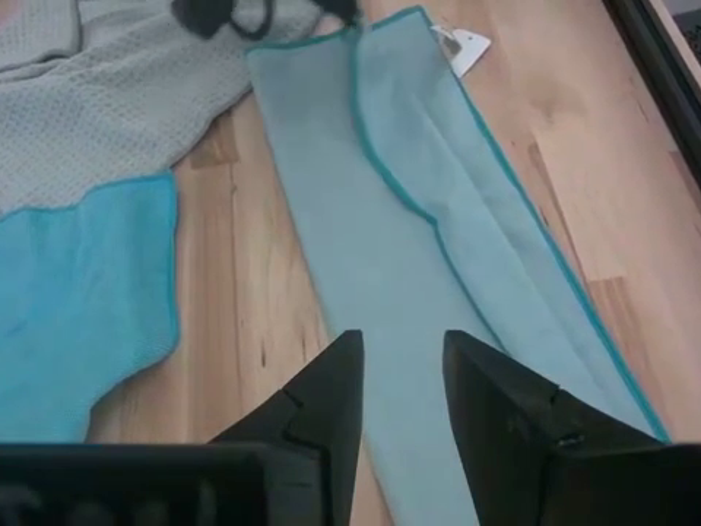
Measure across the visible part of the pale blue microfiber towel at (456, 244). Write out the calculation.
Physical size ≈ 15.9 cm
Edge pixels: (323, 304), (535, 210)
Size in the image = sqrt((535 - 323)^2 + (304 - 210)^2) = 232 px
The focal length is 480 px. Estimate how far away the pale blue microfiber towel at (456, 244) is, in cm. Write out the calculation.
Distance = focal length * physical size / size in the image = 480 * 15.9 / 232 = 32.9 cm
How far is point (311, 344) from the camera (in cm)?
30.3
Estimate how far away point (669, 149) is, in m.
0.335
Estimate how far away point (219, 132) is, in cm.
38.1
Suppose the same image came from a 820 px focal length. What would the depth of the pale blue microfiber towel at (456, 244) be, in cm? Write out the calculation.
Distance = focal length * physical size / size in the image = 820 * 15.9 / 232 = 56.2 cm
